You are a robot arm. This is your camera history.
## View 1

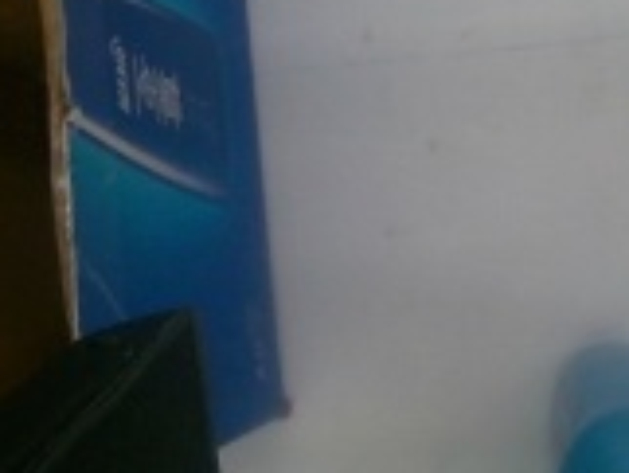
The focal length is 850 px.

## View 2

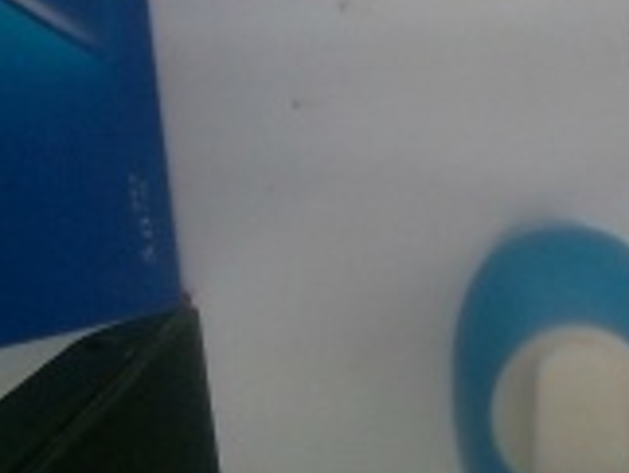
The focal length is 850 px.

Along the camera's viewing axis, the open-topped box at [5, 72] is 250 millimetres out.
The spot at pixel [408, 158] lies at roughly 335 millimetres from the camera.
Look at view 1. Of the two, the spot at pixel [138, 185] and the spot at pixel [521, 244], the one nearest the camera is the spot at pixel [138, 185].
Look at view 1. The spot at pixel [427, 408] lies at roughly 367 millimetres from the camera.
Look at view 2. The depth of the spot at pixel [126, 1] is 332 millimetres.
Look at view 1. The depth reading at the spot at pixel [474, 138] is 366 millimetres.
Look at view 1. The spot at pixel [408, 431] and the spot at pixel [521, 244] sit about 96 millimetres from each other.
